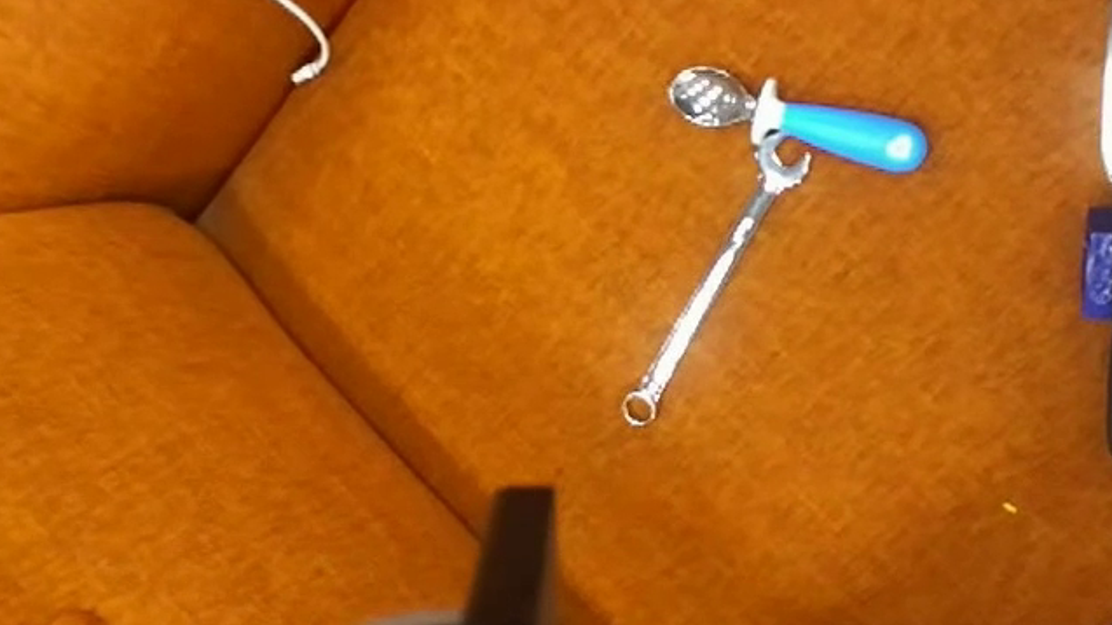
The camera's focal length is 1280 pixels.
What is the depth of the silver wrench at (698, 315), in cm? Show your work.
Physical span ≈ 16.4 cm
Opposite edges: (641, 426), (781, 160)
Span in the image = √((781 - 641)² + (426 - 160)²) = 301 px
Depth = focal length · physical span / span in the image = 1280 · 16.4 / 301 = 69.7 cm
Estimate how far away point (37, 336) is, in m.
0.63
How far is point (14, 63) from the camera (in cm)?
65.2
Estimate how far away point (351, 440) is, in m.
0.72
